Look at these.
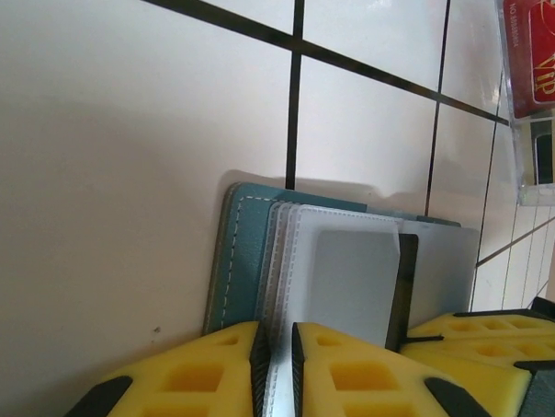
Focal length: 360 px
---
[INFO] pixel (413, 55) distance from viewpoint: 14.6 centimeters
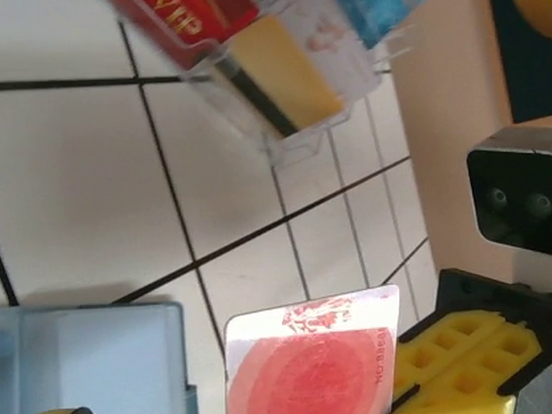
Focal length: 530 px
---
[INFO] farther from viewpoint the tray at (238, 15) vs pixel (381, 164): pixel (381, 164)
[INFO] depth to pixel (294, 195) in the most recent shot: 38.8 centimeters
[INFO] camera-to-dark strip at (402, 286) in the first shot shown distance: 13.5 centimeters
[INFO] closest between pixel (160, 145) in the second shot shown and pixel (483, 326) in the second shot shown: pixel (483, 326) in the second shot shown
